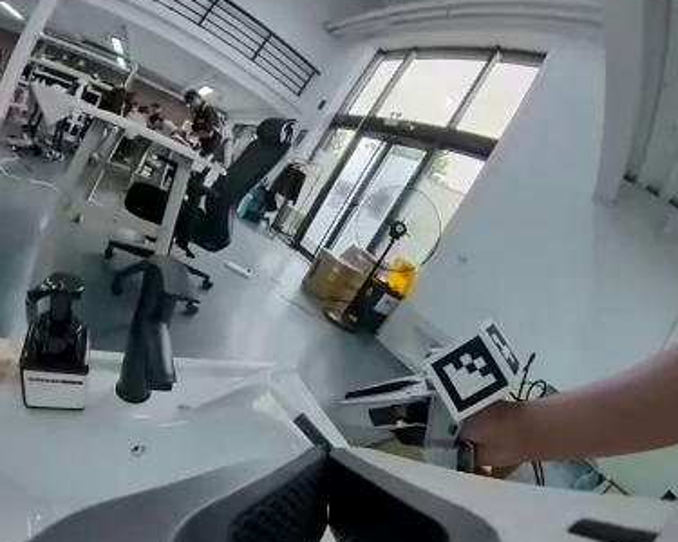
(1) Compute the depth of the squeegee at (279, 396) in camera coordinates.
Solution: 0.41 m
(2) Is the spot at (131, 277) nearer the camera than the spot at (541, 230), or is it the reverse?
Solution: The spot at (131, 277)
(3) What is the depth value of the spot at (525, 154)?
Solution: 2.50 m
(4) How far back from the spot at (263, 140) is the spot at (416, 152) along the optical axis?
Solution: 2.38 m
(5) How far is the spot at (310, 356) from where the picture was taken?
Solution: 1.63 m
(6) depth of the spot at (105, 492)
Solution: 0.16 m
